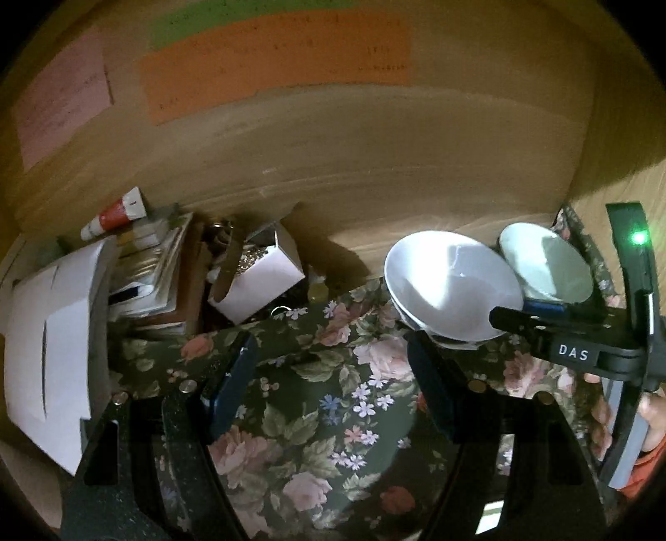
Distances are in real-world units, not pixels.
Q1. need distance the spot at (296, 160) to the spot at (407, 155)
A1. 10.0 centimetres

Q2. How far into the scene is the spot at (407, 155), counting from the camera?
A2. 20.8 centimetres

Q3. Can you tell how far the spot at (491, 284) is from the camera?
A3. 23.9 centimetres

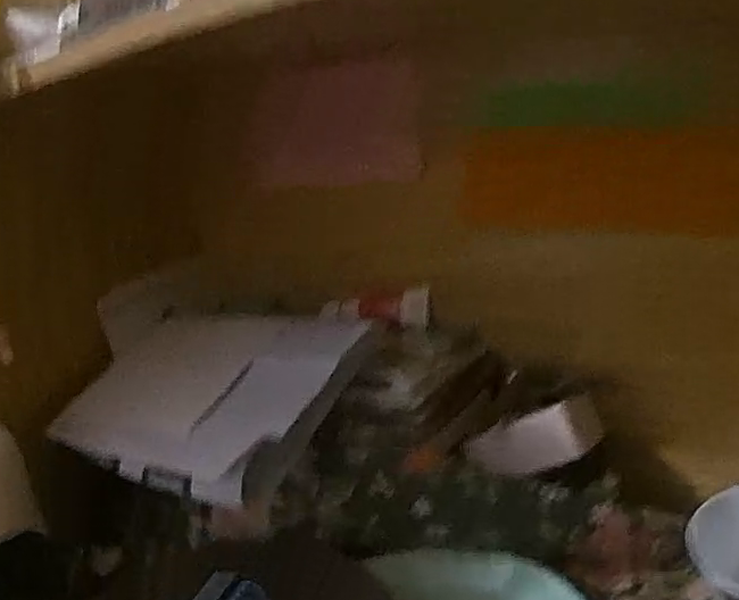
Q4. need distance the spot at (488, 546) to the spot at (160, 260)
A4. 35.7 centimetres

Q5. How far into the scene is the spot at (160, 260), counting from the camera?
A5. 57.9 centimetres

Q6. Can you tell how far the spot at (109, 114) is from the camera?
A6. 52.5 centimetres

